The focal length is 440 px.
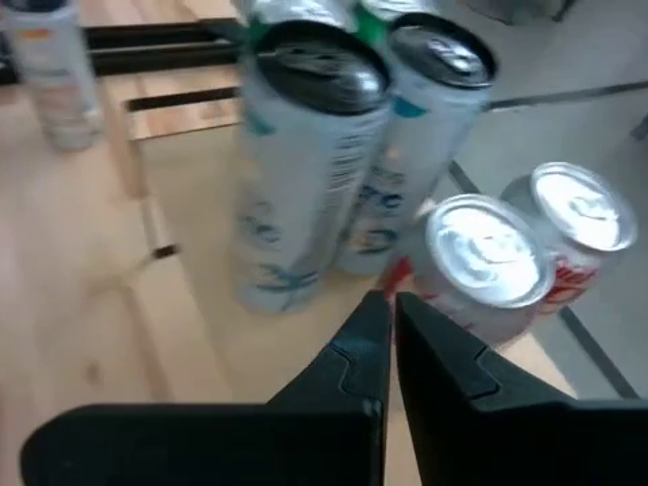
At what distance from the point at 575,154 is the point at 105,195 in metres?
2.272

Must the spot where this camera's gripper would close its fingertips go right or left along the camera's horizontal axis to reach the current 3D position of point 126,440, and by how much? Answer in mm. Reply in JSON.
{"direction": "left", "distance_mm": 35}

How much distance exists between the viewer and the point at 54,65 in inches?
15.96

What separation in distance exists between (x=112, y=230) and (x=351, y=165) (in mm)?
353

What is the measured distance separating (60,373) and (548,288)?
0.366 m

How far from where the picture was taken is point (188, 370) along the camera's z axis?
0.383 meters

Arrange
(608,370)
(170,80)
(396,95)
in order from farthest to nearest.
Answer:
(608,370)
(170,80)
(396,95)

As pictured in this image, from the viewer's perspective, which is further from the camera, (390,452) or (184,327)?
(184,327)

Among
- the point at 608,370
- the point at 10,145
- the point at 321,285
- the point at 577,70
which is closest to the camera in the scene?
the point at 321,285

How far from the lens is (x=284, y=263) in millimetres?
217

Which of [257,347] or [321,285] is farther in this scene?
[321,285]

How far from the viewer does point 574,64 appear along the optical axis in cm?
267.1

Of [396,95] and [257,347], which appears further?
[257,347]

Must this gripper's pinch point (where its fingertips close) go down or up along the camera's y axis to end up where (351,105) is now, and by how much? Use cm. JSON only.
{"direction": "up", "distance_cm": 6.4}

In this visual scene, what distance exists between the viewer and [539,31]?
2826 millimetres

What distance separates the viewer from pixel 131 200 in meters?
0.470

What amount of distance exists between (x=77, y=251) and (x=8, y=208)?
0.081m

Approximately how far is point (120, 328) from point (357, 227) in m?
0.254

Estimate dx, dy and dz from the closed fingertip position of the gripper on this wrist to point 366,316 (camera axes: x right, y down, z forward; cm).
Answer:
(-1.1, -0.3, -2.0)

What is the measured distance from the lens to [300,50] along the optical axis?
0.158 meters

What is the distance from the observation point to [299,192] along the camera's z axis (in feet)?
0.567

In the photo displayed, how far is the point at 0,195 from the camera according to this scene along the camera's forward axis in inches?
17.45

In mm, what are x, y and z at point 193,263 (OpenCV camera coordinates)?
(-80, 13, 278)

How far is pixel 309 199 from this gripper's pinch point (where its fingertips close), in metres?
0.081

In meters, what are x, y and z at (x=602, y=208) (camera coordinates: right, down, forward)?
(0.135, -0.017, 0.201)

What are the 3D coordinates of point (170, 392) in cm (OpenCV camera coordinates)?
(-12.5, 12.2, 37.1)

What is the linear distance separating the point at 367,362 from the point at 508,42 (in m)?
3.095
